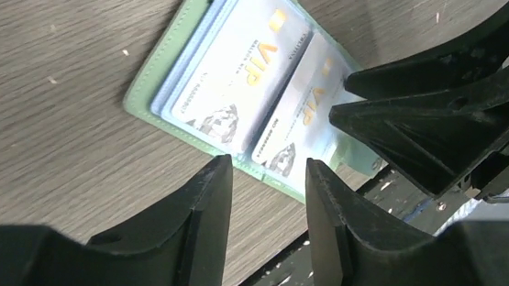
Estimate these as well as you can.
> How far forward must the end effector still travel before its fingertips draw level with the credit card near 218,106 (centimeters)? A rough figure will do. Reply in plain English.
The remaining forward travel before the fingers are even with the credit card near 218,106 is 6 cm.
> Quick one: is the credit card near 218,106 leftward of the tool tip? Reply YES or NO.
YES
